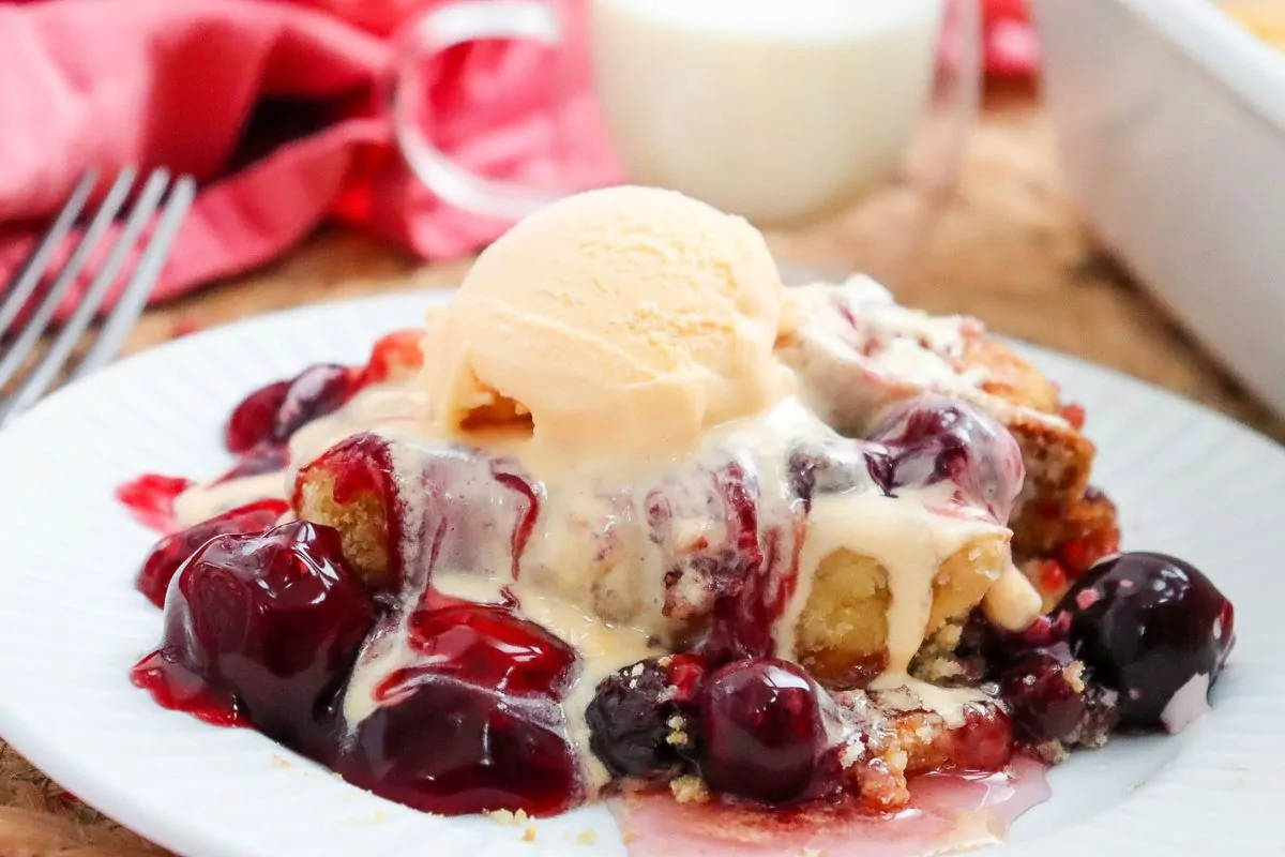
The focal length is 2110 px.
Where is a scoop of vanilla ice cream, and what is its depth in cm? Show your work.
Pixel: (611, 326)
Edge pixels: (426, 359), (782, 295)
Span in the image = sqrt((782 - 426)**2 + (359 - 295)**2) = 362 px
Physical span ~ 4.4 cm
Depth = focal length * physical span / span in the image = 2110 * 4.4 / 362 = 25.6 cm
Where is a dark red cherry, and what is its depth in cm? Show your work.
Pixel: (463, 748)
Edge pixels: (352, 735), (578, 766)
Span in the image = sqrt((578 - 352)**2 + (766 - 735)**2) = 228 px
Physical span ~ 2.5 cm
Depth = focal length * physical span / span in the image = 2110 * 2.5 / 228 = 23.1 cm
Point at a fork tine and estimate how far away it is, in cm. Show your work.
Pixel: (141, 279)
Edge pixels: (77, 377), (193, 181)
Span in the image = sqrt((193 - 77)**2 + (377 - 181)**2) = 228 px
Physical span ~ 3.6 cm
Depth = focal length * physical span / span in the image = 2110 * 3.6 / 228 = 33.3 cm
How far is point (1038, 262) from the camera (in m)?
0.42
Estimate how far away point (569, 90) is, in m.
0.41
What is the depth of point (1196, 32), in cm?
32.4
